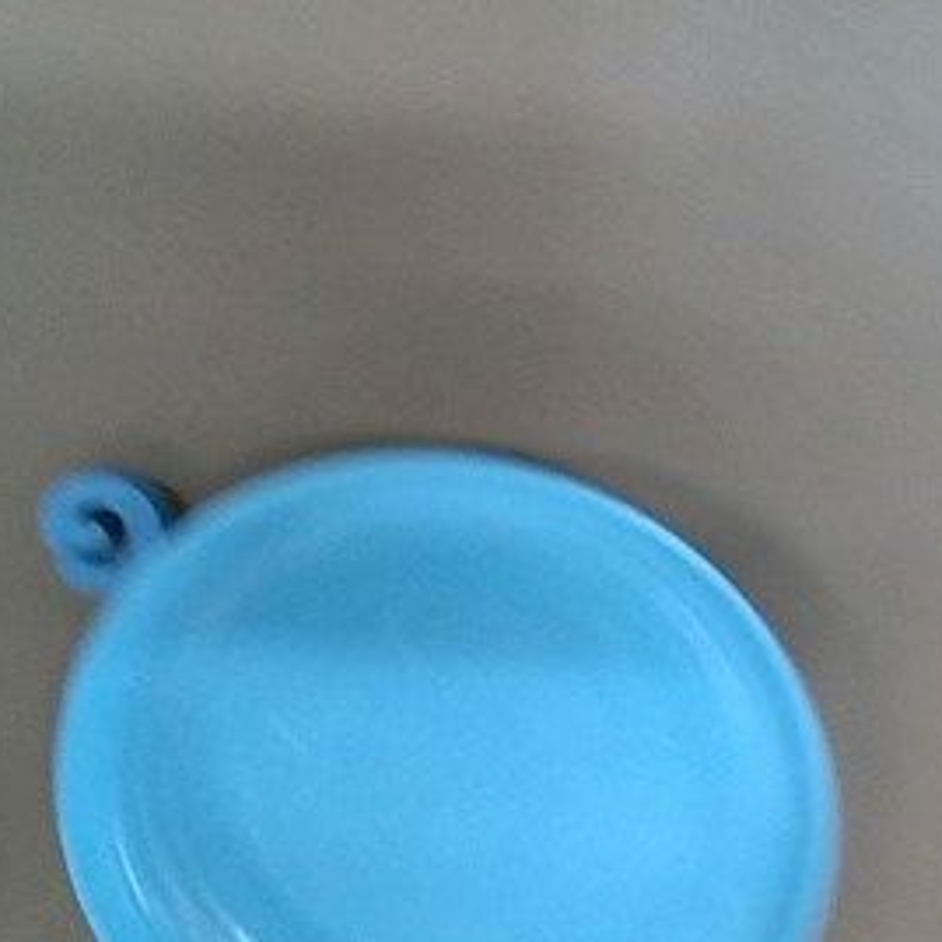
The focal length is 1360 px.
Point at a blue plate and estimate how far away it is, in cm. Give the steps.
Location: (449, 814)
Edge pixels: (57, 801), (835, 801)
Apparent size = 835 - 57 = 778 px
Actual size ≈ 19.7 cm
Depth = focal length × actual size / apparent size = 1360 × 19.7 / 778 = 34.4 cm
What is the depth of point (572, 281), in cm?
32.6
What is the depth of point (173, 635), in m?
0.34
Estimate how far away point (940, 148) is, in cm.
31.4
